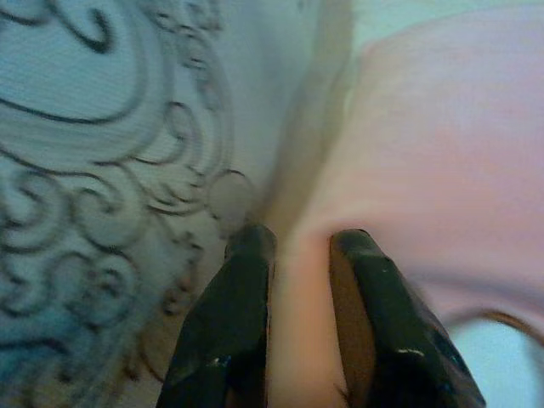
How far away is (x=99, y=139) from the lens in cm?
8.4

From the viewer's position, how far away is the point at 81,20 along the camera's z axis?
0.263 feet

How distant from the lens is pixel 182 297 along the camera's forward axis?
0.098m

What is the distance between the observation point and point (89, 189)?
0.266ft

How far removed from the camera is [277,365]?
0.255ft

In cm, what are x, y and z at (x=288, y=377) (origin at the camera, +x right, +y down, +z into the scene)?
(0.3, 3.8, 7.6)

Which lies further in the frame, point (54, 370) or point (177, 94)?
point (177, 94)

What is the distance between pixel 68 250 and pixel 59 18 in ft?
0.171

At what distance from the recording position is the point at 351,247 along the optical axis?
3.33 inches

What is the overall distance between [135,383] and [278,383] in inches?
1.43

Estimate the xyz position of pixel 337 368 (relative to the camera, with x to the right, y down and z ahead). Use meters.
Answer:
(0.015, 0.037, 0.077)

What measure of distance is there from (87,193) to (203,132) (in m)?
0.042

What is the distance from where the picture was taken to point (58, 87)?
7.6cm

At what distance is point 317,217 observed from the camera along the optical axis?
0.386 feet

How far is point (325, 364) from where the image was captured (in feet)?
0.255

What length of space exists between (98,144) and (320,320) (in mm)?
70

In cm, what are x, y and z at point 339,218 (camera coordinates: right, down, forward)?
(2.2, 0.4, 11.3)

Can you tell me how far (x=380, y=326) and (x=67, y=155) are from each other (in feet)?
0.251

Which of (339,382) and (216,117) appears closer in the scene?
(339,382)

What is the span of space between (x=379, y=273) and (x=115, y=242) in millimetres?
63
